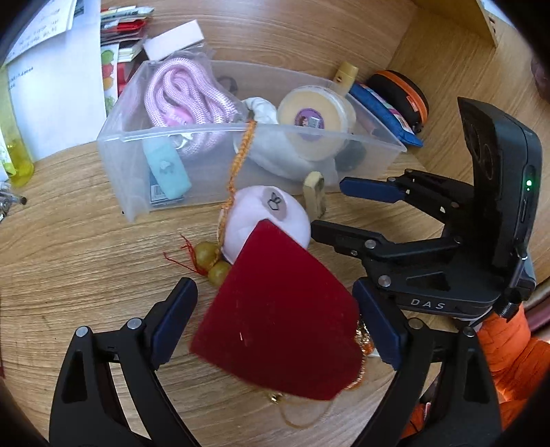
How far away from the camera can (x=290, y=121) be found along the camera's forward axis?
0.564ft

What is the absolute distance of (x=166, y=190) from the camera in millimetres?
130

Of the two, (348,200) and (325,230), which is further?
(348,200)

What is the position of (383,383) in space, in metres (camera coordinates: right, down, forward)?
(0.085, 0.127, 0.113)

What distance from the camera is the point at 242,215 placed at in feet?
0.39

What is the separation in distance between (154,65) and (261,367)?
26.8 centimetres

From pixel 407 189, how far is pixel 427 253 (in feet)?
0.23

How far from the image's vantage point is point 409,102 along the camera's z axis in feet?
0.98

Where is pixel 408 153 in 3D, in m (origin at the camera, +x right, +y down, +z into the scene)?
(0.288, -0.148, 0.374)

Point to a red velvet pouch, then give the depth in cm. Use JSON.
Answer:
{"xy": [280, 325], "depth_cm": 7.9}

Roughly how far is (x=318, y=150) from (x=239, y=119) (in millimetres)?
74

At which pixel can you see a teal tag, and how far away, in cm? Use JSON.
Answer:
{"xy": [166, 170], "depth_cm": 11.4}

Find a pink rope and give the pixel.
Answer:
(182, 92)

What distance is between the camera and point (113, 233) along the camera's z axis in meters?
0.12

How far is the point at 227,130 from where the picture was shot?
0.10m

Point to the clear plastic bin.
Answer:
(137, 137)

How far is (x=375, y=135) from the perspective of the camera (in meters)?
0.21

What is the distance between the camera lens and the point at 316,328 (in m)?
0.08

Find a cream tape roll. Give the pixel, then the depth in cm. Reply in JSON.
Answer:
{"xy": [316, 118], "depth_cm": 15.8}

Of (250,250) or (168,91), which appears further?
(168,91)

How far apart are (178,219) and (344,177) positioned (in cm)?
14.5

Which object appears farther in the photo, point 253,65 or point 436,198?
point 253,65
